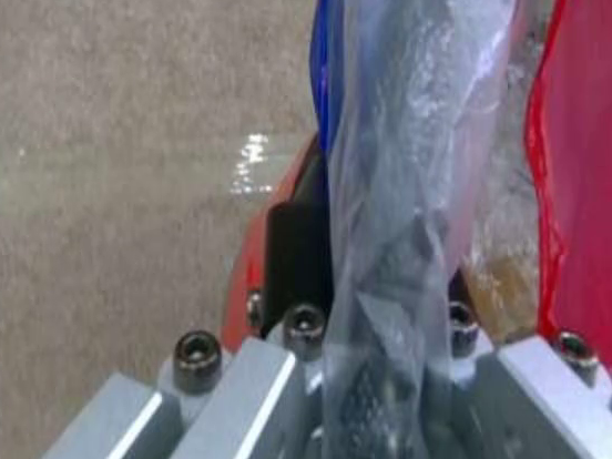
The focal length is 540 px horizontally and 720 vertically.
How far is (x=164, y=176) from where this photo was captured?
0.449m

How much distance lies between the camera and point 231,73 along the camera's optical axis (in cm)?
50.0

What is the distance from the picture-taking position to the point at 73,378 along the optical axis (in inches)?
15.09

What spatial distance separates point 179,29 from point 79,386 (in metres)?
0.258

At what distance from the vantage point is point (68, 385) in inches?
14.99

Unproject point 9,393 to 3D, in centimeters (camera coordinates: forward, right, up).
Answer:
(37.0, -20.4, -8.4)

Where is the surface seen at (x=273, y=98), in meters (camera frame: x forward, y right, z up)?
(0.504, -0.031, 0.093)

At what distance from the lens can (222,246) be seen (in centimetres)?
44.3

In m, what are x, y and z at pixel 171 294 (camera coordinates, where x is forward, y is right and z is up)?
(0.420, -0.105, -0.037)

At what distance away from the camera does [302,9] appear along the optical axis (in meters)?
0.546

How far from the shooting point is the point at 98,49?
18.60 inches

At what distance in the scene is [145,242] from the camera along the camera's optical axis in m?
0.427

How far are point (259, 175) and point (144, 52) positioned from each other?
0.137m

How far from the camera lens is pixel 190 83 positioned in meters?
0.484

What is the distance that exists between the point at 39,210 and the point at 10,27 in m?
0.139
